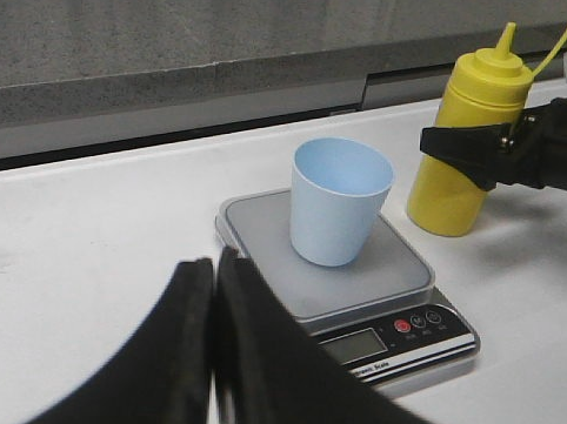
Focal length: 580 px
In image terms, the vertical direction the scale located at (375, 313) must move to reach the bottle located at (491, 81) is up.
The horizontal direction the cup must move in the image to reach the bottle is right.
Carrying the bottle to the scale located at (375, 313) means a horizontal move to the left in the frame.
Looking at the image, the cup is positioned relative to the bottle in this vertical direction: down.
